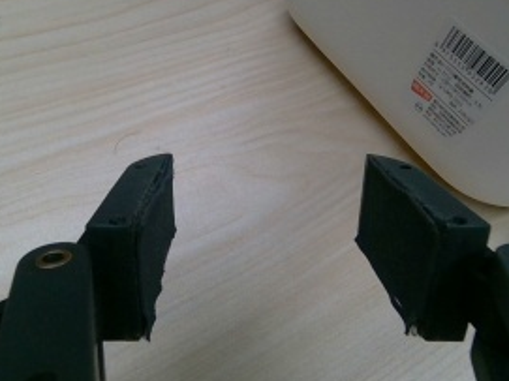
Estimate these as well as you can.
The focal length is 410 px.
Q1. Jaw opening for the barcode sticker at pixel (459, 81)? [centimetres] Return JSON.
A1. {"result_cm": 2.7}

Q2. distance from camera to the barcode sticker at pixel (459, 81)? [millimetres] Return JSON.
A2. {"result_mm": 137}

